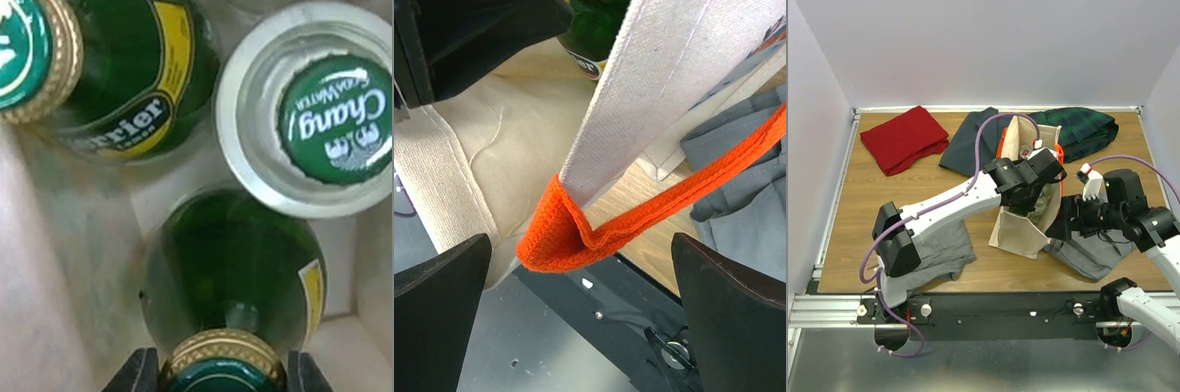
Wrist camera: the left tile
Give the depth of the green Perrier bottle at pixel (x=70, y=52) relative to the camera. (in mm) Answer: 133 mm
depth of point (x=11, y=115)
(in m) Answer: 0.132 m
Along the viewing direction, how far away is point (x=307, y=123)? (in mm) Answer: 139 mm
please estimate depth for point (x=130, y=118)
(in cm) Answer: 18.4 cm
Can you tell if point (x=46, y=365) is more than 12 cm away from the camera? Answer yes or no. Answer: yes
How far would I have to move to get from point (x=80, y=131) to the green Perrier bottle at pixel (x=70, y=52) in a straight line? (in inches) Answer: 2.0 in
